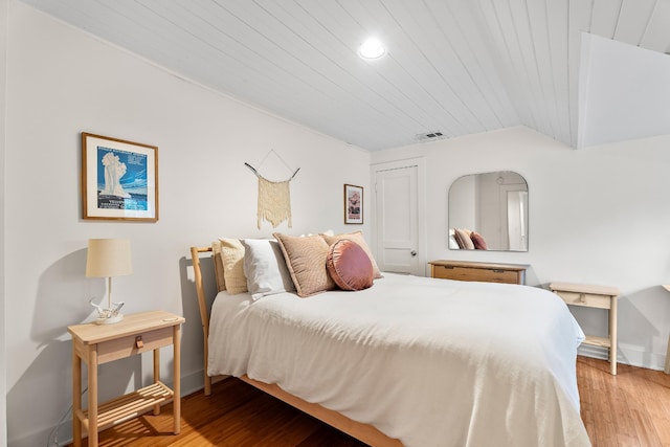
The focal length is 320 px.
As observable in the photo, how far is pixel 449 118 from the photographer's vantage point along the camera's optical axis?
3.17 metres

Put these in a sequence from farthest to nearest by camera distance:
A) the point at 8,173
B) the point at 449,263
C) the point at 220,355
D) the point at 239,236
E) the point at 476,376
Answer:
the point at 449,263 > the point at 239,236 > the point at 220,355 > the point at 8,173 > the point at 476,376

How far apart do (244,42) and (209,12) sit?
0.29 metres

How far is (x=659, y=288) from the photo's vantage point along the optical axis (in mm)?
2770

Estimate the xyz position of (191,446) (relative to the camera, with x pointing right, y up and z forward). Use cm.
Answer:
(-80, -124, 175)

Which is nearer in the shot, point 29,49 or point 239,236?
point 29,49

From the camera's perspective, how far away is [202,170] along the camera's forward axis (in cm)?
247

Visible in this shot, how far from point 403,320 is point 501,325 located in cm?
44

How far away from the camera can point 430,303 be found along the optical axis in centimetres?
189

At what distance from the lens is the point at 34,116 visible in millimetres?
1699

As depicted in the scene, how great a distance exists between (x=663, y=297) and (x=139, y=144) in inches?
172

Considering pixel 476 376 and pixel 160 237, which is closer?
pixel 476 376

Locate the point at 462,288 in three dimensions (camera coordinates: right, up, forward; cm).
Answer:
(93, -47, 230)

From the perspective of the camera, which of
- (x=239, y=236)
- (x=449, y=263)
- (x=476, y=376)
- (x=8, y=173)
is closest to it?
(x=476, y=376)

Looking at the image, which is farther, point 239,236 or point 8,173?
point 239,236

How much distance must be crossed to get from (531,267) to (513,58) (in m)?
2.28

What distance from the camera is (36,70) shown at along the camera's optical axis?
5.62 ft

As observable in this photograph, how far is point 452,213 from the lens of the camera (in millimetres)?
3824

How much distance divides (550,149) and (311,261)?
2.74 meters

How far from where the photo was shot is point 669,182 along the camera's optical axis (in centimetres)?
271

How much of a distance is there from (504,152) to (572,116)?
1162 millimetres

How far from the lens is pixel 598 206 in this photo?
3.00m

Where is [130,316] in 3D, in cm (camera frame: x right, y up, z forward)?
(-126, -57, 195)
